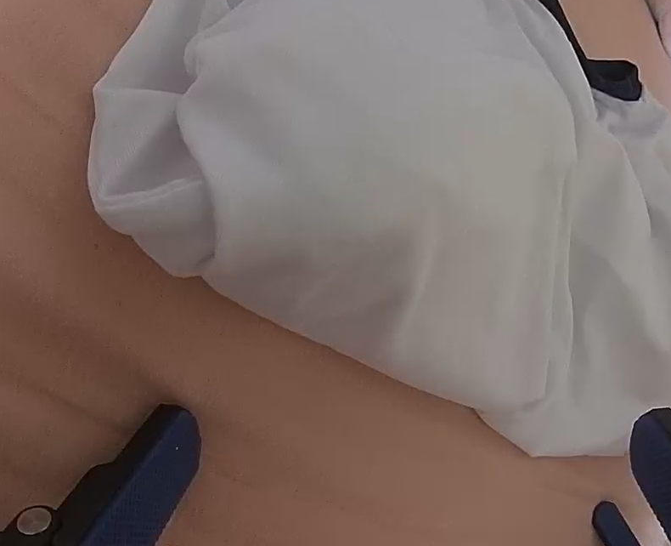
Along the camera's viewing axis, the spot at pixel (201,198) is 3.9 inches out.
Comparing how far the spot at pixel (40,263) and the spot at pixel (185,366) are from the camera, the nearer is the spot at pixel (40,263).
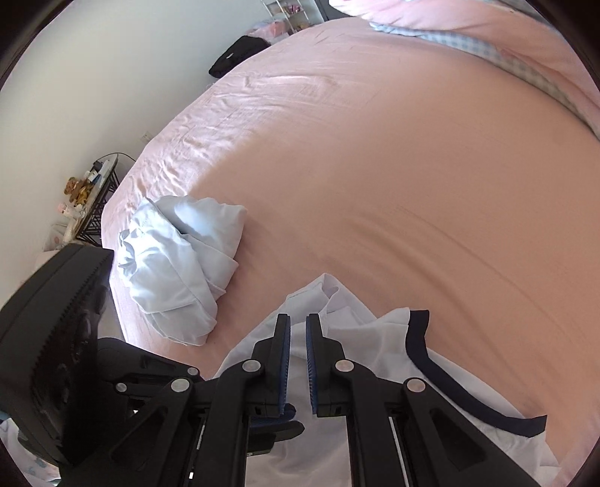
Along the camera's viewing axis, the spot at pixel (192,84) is 54.3 inches out.
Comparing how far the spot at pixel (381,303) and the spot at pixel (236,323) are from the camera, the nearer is the spot at pixel (381,303).
